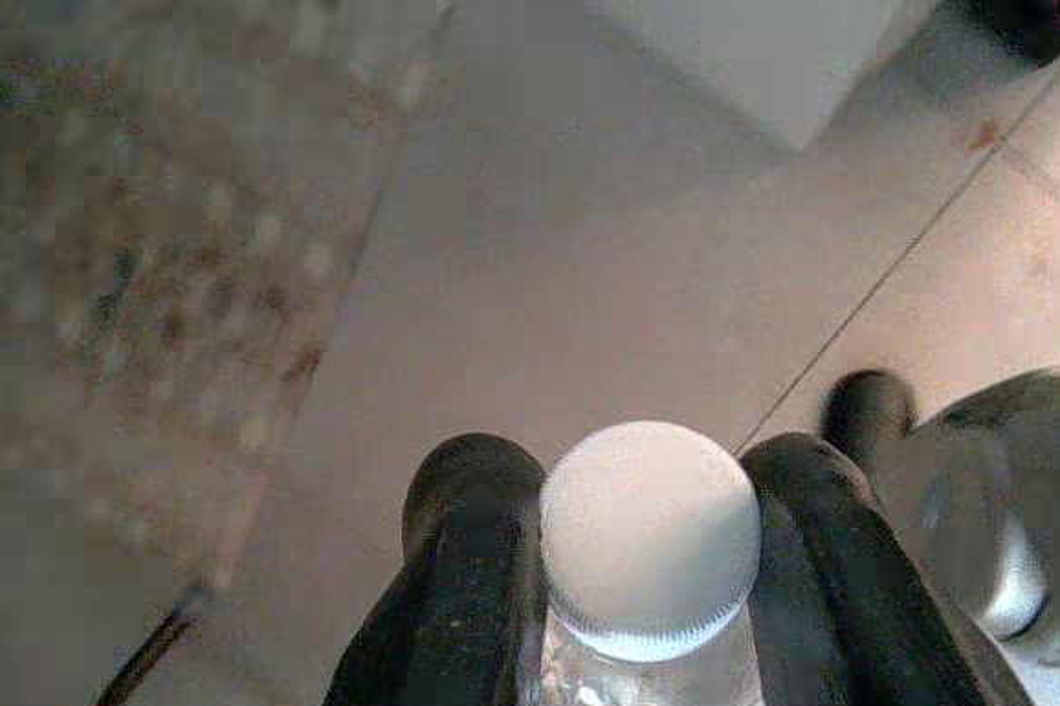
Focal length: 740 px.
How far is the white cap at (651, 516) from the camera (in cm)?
9.0
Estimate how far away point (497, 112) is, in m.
0.60
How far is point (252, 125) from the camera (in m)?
0.65
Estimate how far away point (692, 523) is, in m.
0.09
